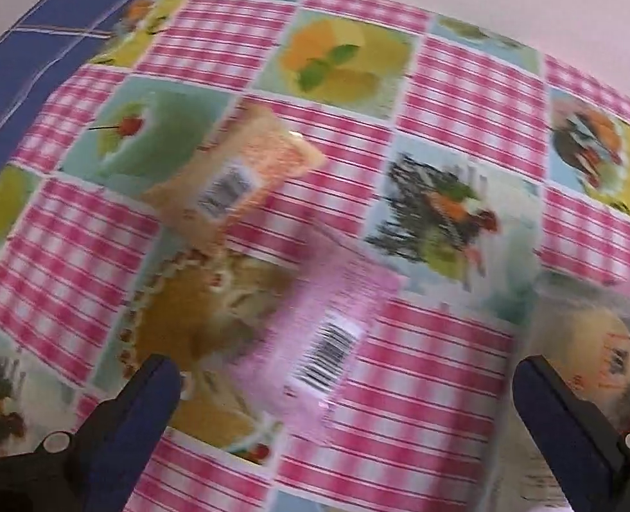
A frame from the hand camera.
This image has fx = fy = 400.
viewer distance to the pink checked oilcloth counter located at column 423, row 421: 200mm.
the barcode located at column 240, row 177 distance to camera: 226mm.
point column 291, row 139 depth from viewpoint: 242mm.
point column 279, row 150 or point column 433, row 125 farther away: Point column 433, row 125.
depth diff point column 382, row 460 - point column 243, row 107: -98mm.
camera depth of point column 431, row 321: 224mm.
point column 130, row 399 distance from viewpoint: 84mm.
